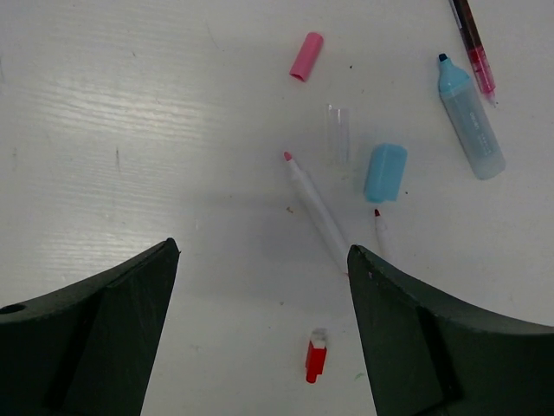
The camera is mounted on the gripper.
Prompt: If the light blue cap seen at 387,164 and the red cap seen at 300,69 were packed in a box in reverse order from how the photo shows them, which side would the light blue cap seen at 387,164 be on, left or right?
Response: left

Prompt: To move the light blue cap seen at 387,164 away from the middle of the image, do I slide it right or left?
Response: right

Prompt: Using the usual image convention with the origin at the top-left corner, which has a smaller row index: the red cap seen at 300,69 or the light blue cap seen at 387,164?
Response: the red cap

